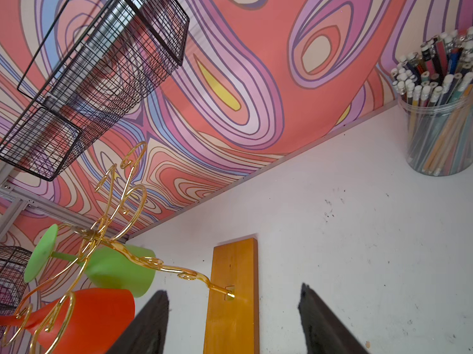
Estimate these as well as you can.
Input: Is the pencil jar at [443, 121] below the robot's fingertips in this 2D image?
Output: No.
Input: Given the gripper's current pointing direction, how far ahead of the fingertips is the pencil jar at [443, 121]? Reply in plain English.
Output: It's 8.5 in.
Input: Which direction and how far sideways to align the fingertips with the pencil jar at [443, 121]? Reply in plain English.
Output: Close to 11.1 in right.
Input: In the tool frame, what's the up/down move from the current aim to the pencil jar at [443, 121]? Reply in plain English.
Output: Should be 1.0 in up.
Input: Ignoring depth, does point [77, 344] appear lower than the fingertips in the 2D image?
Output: Yes.
